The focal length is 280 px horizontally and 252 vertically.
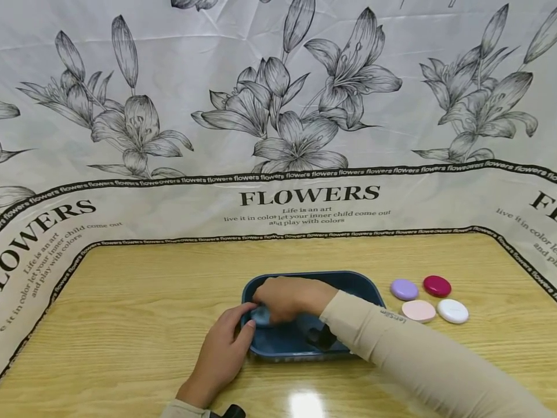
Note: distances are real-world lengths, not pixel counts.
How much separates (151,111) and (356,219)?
0.495 meters

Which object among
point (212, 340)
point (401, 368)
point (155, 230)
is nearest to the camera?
point (401, 368)

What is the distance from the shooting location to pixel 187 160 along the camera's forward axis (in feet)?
1.713

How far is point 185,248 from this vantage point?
0.682 metres

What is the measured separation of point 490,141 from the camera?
56.2cm

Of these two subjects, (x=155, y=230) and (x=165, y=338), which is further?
(x=155, y=230)

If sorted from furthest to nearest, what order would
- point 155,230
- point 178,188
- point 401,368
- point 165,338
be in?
point 155,230 > point 178,188 > point 165,338 > point 401,368

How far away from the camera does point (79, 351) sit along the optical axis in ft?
1.581

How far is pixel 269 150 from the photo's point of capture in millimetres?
523

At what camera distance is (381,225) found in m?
0.683

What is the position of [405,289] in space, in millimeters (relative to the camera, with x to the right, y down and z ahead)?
(257, 180, 583)

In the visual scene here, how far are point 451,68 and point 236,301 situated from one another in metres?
0.577

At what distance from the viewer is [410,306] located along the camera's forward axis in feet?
1.743

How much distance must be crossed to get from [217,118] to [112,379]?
1.676 ft

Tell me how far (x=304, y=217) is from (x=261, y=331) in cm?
28.6

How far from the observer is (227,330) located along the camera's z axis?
43.4 cm

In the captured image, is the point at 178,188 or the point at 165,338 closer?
the point at 165,338

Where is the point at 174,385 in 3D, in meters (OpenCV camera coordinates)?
(-0.165, 0.311, 0.434)

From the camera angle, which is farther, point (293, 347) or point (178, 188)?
point (178, 188)

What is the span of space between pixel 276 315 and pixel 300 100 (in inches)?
15.23

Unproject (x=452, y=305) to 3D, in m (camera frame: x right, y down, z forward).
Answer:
(0.323, 0.199, 0.542)

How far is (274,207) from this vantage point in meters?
0.625

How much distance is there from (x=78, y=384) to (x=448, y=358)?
539 mm
